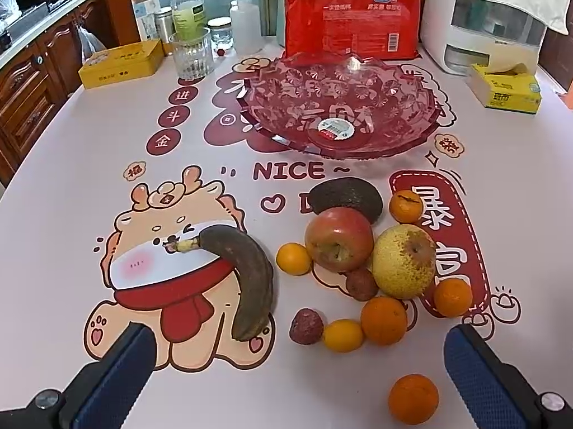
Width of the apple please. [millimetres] 65 mm
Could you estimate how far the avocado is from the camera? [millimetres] 352 mm
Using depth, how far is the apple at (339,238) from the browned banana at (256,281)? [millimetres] 86 mm
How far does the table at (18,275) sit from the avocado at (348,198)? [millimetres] 434 mm
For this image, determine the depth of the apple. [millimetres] 311 mm
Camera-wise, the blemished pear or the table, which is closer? the blemished pear
